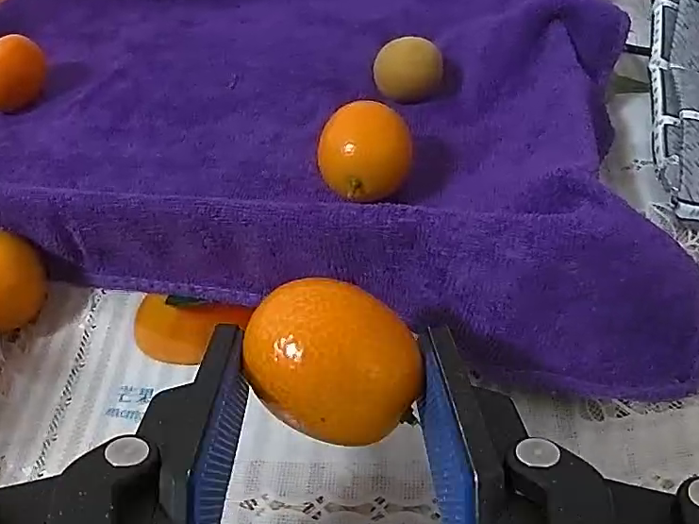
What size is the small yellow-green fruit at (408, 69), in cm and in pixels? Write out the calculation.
True size ≈ 2.8 cm
Endpoints: (373, 69), (442, 69)
Size in pixels = 442 - 373 = 69 px
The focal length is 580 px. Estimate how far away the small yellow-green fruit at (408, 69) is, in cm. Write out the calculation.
Distance from the camera = focal length · true size / size in pixels = 580 · 2.8 / 69 = 23.5 cm
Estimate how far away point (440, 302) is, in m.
0.141
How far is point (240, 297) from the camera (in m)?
0.170
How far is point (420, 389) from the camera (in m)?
0.109
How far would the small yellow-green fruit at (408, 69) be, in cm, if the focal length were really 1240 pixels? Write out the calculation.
Distance from the camera = focal length · true size / size in pixels = 1240 · 2.8 / 69 = 50.3 cm
